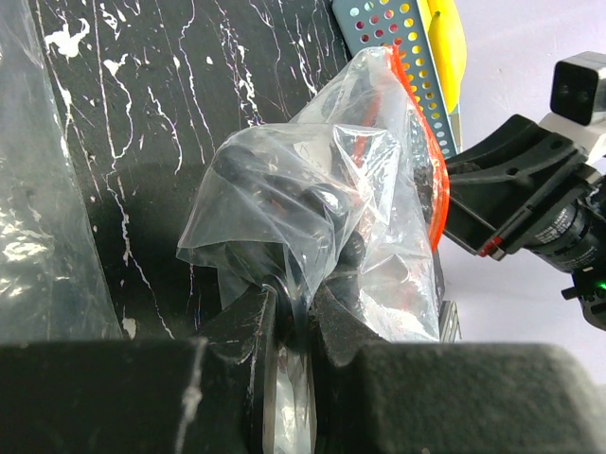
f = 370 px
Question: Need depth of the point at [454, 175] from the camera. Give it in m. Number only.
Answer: 0.262

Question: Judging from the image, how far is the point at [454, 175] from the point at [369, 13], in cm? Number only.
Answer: 21.1

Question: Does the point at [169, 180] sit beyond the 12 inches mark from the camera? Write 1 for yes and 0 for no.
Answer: 0

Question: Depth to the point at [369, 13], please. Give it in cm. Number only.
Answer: 36.9

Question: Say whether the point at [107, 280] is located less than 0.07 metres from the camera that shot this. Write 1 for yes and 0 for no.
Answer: 0

